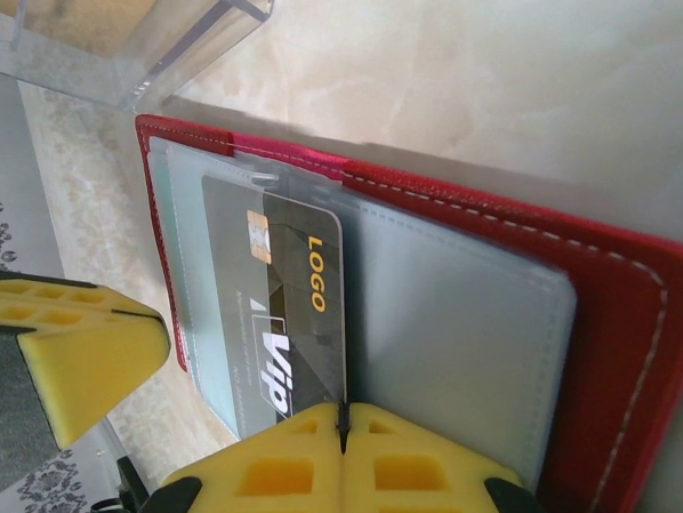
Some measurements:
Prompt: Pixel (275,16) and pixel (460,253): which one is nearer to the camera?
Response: pixel (460,253)

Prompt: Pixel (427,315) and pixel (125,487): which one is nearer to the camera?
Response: pixel (427,315)

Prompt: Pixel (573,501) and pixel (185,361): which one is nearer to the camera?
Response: pixel (573,501)

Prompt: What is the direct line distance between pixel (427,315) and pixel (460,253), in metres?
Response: 0.013

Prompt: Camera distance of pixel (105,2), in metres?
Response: 0.132

